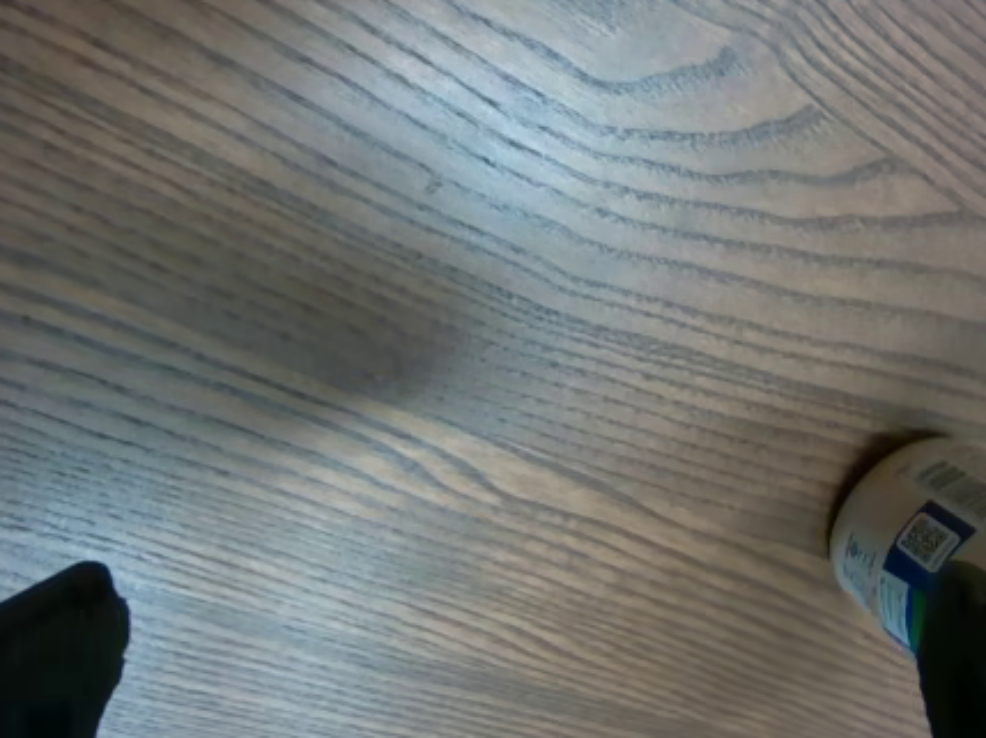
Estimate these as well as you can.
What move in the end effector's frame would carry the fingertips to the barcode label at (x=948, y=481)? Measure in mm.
Right 137 mm, down 61 mm, forward 109 mm
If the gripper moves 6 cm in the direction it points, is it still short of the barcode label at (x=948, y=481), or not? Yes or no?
Yes
